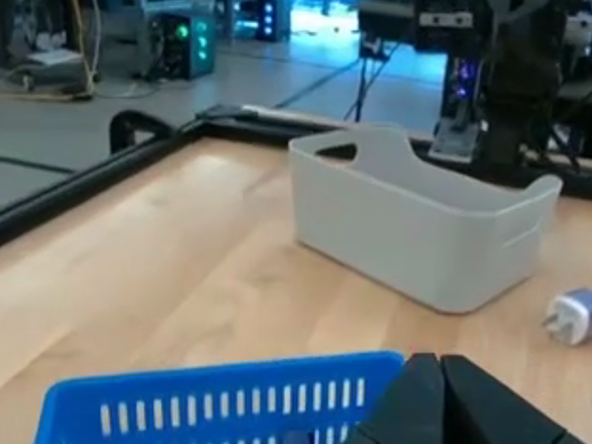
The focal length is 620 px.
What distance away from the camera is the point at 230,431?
28.0cm

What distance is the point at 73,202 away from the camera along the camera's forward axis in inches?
22.99

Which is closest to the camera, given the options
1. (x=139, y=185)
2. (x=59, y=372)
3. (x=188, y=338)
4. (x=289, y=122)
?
(x=59, y=372)

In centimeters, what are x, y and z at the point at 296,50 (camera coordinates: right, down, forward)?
(2.8, -136.9, 509.2)

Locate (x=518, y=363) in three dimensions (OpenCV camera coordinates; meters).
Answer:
(0.146, 0.092, 0.382)

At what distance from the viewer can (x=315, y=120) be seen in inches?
33.66

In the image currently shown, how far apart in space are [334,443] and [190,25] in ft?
14.479

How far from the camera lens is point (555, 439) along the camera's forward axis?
2.67 inches

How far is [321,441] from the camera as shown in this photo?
0.290 m

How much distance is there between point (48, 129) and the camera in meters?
3.706

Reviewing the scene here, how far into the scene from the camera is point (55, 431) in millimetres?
240

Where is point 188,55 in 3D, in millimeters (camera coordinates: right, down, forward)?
(-718, -1138, 4478)

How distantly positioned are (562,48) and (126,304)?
1.278 feet

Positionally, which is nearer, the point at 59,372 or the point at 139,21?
the point at 59,372

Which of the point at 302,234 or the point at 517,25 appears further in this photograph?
the point at 302,234

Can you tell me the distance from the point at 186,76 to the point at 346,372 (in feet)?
14.410

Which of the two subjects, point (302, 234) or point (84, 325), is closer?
point (84, 325)

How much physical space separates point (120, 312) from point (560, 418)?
288 mm

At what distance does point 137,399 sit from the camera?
0.267m

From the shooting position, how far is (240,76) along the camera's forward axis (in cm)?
449.3

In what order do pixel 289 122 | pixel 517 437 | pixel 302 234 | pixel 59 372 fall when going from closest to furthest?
pixel 517 437 → pixel 59 372 → pixel 302 234 → pixel 289 122

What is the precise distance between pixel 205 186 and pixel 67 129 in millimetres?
3334

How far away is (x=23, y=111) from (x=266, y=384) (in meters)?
4.112
